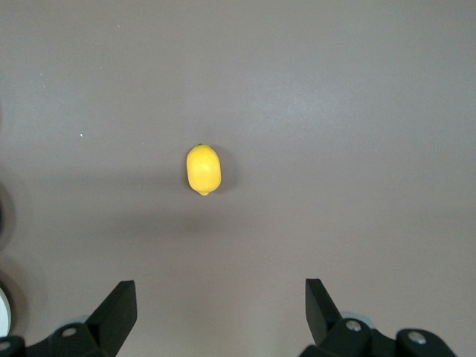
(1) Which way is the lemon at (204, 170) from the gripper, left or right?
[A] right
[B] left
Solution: [B]
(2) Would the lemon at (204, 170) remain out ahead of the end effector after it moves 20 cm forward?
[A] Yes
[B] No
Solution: [A]
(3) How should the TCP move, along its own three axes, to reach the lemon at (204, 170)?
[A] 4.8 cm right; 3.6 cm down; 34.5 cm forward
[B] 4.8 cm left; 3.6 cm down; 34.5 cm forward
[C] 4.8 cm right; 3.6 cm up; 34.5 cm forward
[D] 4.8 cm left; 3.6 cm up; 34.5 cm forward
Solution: [D]
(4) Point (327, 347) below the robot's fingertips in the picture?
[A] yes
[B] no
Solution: [A]
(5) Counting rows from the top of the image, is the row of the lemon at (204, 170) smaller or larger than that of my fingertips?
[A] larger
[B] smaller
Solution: [B]
